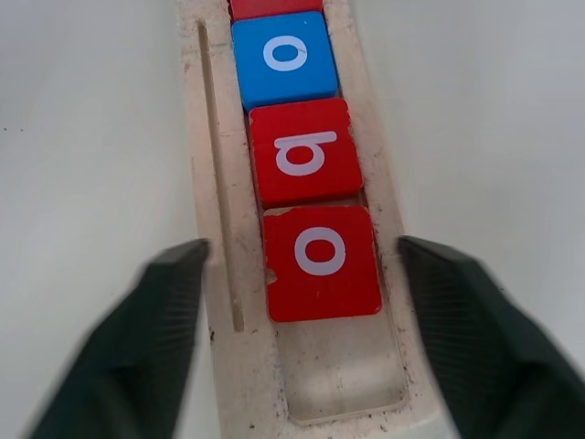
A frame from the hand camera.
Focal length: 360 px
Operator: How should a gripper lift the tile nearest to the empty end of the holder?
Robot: Grip it gently by opposite edges and lift it straight up so it doesn't catch on the holder's rim.
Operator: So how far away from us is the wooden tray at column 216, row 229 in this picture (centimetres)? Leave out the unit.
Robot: 10.0
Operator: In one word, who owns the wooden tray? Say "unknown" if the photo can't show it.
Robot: Unknown
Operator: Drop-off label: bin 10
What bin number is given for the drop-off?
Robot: Bin 10
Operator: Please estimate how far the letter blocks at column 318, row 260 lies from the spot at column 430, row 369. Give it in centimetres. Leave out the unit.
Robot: 3.6
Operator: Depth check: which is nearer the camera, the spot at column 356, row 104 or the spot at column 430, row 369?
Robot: spot at column 430, row 369
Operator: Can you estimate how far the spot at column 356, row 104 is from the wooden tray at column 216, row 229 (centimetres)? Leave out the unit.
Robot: 5.5
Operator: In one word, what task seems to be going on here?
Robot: Spelling
